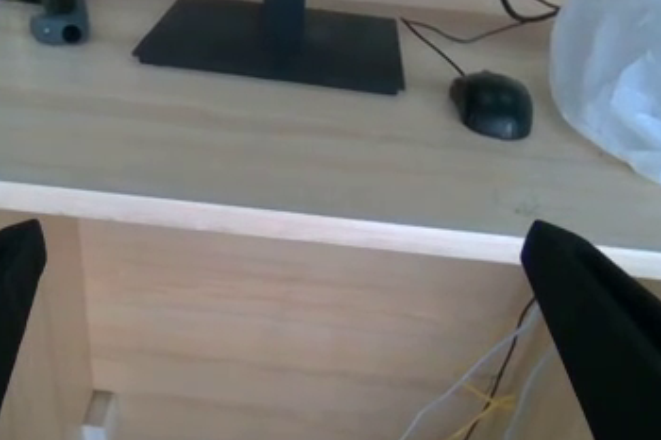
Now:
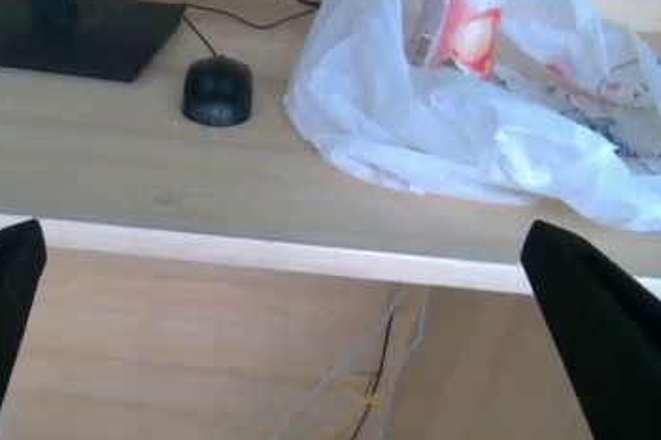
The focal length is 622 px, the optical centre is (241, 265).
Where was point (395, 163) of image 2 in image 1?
out of view
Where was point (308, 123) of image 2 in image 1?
[611, 140]
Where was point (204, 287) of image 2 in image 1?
[338, 293]
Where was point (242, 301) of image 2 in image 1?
[374, 305]
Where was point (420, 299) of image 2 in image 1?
hidden
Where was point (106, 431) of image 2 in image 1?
[211, 435]
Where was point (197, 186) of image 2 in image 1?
[549, 201]
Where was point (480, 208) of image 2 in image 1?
out of view
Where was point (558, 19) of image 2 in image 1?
out of view
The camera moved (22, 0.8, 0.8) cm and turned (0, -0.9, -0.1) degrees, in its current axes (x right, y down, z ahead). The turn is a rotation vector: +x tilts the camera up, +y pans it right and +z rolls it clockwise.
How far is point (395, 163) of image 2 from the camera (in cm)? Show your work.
In image 1: out of view, so can't triangulate
Depth ≈ 36.8 cm
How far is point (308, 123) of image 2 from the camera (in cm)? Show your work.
In image 1: (611, 140)
Lens distortion: small
Without the rotation = (611, 140) rotated by (0, 0.9, 0.1) degrees = (625, 139)
Shift in x = 625 - 308 = 317 px
Pixels from centre = 625 - 241 = 384 px
Depth = (focal length × move right - pixels from centre × move ahead) / shift = (622 × 22 - 384 × 0.8) / 317 = (13684 - 307.2) / 317 = 13376.8 / 317 = 42.2 cm
